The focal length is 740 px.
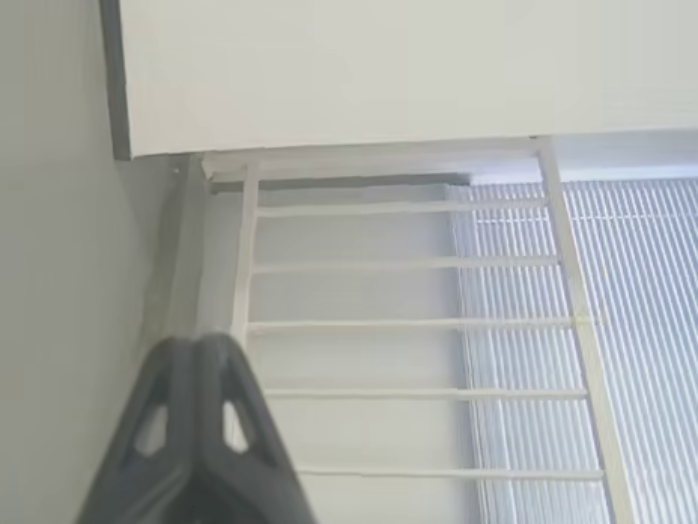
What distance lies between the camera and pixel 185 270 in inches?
59.07

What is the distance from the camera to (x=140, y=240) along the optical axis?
1466mm

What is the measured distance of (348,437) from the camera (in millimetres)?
1423

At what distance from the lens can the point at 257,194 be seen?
1.687 m

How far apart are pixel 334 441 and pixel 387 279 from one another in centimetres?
37.4

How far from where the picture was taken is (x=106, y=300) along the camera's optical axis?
1264mm

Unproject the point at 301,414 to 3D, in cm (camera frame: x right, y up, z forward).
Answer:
(-9.0, -29.5, 143.4)

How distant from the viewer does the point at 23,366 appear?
953 millimetres

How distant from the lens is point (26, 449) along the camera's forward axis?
3.111 ft

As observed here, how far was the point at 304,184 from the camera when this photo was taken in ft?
5.771

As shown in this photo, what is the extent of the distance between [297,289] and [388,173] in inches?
15.50

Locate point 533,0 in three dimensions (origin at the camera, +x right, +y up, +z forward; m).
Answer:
(0.331, 0.471, 1.374)

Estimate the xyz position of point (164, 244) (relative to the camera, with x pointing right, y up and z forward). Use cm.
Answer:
(-39.0, 3.3, 154.2)

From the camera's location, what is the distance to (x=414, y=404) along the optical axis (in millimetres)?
1467
